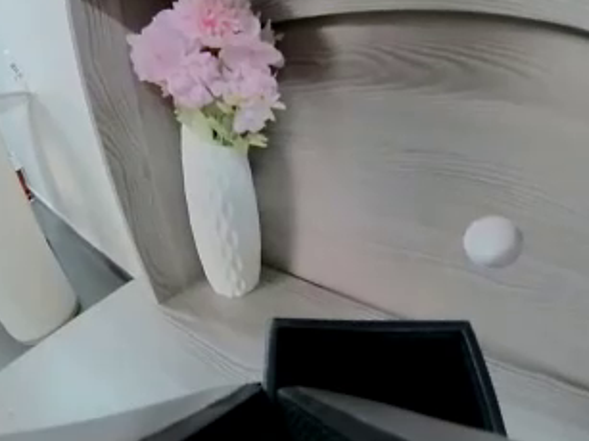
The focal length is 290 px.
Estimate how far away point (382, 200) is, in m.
0.257
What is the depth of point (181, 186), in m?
0.312
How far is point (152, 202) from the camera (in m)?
0.294
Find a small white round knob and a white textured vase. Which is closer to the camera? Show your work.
Small white round knob: pixel (492, 240), depth ≈ 21.2 cm
White textured vase: pixel (221, 219), depth ≈ 28.6 cm
Comparison: 21.2 < 28.6
Closer to the camera: small white round knob
